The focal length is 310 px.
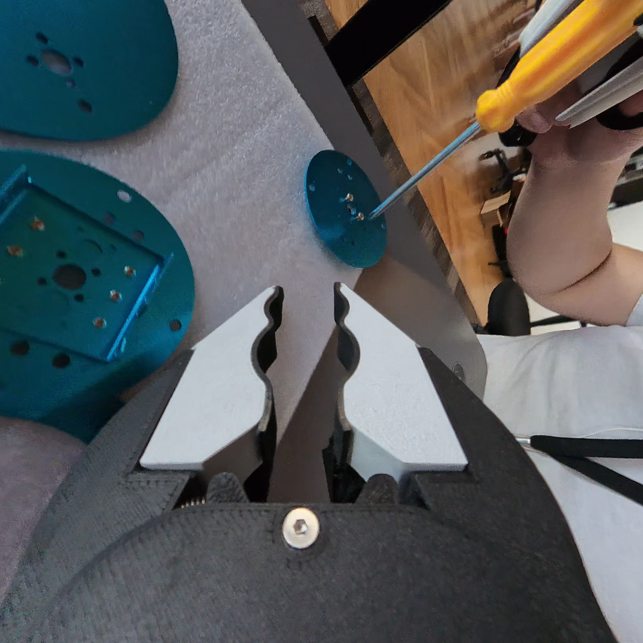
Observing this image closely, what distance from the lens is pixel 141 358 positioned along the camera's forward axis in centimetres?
10.3

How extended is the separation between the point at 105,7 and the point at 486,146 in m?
4.104

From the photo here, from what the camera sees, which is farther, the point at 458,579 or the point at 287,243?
the point at 287,243

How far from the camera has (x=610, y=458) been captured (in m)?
0.276

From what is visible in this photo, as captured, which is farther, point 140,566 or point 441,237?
point 441,237

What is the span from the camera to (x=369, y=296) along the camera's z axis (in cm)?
21.8

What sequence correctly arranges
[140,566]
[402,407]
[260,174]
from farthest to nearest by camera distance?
[260,174] → [402,407] → [140,566]

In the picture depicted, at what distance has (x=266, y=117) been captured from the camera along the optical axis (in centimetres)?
16.5

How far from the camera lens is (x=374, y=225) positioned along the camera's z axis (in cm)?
21.7

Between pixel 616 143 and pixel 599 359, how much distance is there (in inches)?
8.72

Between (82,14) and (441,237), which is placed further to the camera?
(441,237)

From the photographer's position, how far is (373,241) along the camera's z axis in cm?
21.3

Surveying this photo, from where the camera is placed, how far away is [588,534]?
25.8 cm

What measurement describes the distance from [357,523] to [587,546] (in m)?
0.322

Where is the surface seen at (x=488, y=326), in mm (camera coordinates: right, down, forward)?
(770, 17, 1444)

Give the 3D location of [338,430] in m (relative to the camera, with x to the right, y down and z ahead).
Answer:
(0.004, 0.028, 0.081)

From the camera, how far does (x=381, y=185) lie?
0.249m

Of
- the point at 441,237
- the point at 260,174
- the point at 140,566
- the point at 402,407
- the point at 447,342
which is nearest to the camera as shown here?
the point at 140,566

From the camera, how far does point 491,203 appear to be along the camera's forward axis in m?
2.975

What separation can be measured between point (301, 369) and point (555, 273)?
1.089 ft

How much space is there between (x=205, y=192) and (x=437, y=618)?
0.492ft

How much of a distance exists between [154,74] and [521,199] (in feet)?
1.059

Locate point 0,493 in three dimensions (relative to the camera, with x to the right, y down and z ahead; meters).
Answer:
(-0.086, 0.046, 0.080)
